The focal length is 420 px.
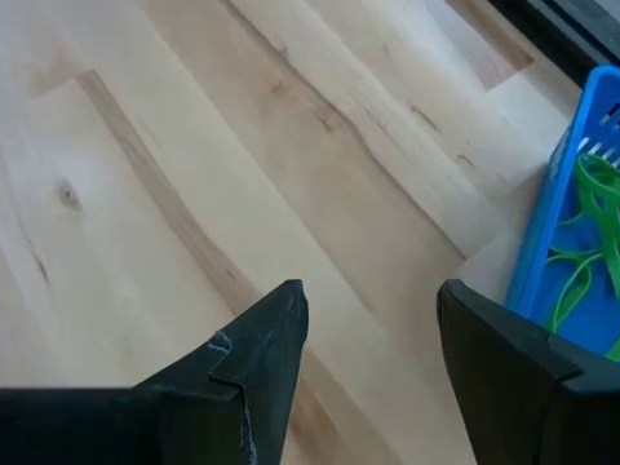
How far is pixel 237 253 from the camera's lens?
0.708 feet

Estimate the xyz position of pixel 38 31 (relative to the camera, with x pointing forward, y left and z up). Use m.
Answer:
(0.265, 0.165, 0.122)

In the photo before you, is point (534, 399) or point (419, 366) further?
point (419, 366)

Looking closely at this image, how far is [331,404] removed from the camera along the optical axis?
192 mm

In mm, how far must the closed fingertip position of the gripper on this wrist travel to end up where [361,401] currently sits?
102

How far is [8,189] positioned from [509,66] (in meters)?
0.29

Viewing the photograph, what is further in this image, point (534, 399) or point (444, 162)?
point (444, 162)

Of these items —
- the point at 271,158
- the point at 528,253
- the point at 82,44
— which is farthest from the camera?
the point at 82,44

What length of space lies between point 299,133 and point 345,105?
3.2 centimetres

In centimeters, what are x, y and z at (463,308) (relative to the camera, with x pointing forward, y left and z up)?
(8.7, -3.3, -1.6)

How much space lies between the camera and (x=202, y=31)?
0.26 meters

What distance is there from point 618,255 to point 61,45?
0.33m

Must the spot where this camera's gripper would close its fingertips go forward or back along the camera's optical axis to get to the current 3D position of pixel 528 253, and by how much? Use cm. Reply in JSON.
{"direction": "forward", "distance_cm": 6.8}

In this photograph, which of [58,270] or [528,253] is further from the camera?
[58,270]

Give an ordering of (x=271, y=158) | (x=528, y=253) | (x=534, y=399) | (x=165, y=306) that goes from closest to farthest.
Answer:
1. (x=534, y=399)
2. (x=528, y=253)
3. (x=165, y=306)
4. (x=271, y=158)

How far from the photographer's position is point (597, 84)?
0.18 metres

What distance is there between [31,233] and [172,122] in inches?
3.62

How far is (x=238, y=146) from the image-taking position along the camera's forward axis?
0.23 metres

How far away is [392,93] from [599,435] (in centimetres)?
21.9

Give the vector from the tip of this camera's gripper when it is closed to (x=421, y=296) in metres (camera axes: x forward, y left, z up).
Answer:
(0.097, -0.037, -0.014)

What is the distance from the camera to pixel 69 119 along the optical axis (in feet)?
0.80

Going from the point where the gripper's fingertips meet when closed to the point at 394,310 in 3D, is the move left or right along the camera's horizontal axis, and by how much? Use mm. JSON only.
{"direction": "right", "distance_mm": 23}

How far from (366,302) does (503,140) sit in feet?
0.40

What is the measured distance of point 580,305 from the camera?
195 mm

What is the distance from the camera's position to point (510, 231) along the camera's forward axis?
0.698 feet

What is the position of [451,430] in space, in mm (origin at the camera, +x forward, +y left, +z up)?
(185, -64, -89)

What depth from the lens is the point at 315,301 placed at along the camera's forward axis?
0.678ft
